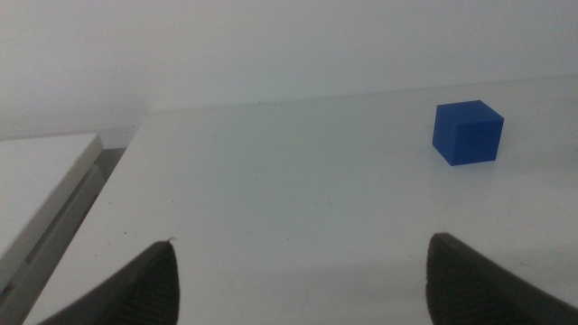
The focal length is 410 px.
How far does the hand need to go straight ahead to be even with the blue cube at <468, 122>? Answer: 29.6 centimetres.
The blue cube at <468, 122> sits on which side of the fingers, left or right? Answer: Right.
